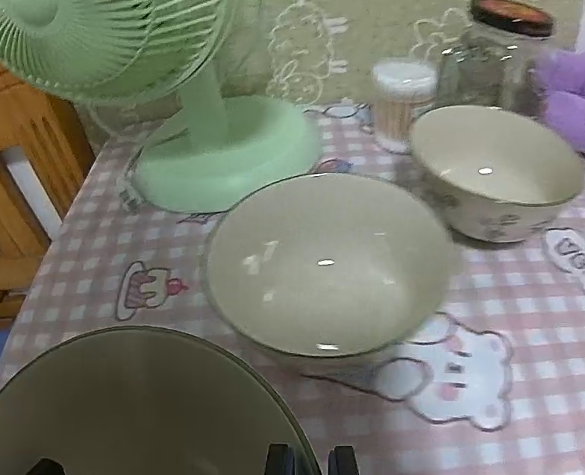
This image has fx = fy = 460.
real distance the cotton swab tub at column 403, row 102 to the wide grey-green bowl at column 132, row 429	323 millimeters
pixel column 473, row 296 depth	282 millimeters
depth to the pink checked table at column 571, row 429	209 millimeters
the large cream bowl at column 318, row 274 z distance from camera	272 millimeters
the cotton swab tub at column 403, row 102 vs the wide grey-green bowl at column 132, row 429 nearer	The wide grey-green bowl
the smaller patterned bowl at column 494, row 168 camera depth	326 millimeters
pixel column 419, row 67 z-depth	368 millimeters
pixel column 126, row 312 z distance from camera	303 millimeters
